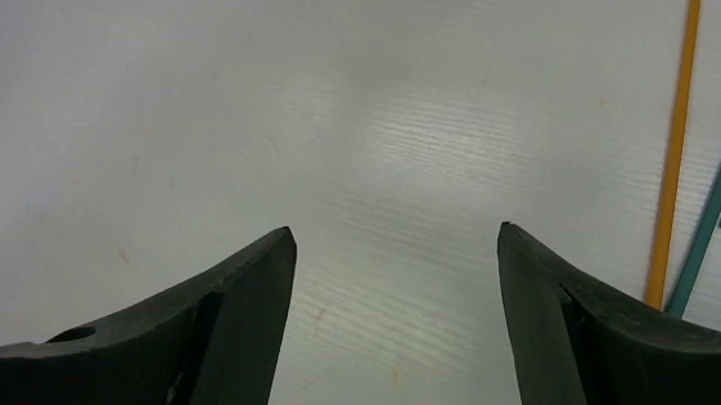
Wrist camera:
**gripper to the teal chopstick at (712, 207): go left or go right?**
right

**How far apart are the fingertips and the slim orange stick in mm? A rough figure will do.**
151

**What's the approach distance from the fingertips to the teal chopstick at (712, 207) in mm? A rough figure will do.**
56

